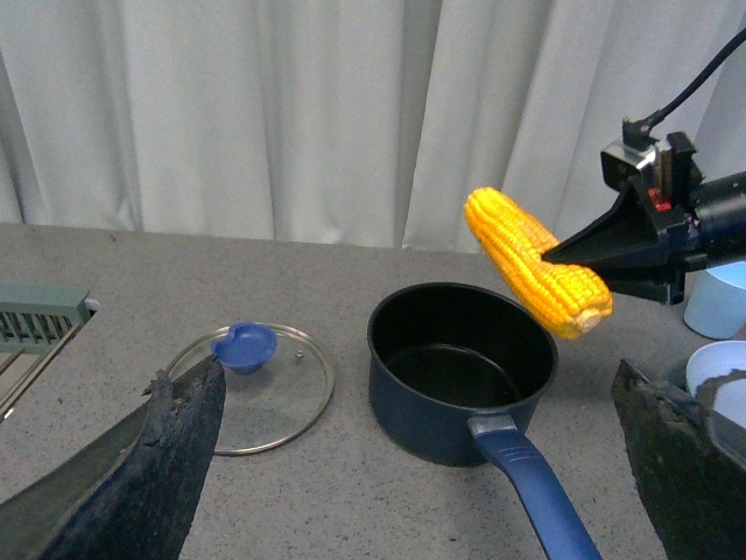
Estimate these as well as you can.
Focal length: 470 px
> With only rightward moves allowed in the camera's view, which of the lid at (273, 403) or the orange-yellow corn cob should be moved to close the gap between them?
the lid
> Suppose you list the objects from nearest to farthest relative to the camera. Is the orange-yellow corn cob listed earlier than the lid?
yes
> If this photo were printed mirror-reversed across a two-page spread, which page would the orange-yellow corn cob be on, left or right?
left
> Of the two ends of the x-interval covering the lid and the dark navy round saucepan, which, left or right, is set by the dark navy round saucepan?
right
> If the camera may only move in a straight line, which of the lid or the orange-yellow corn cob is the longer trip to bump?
the lid
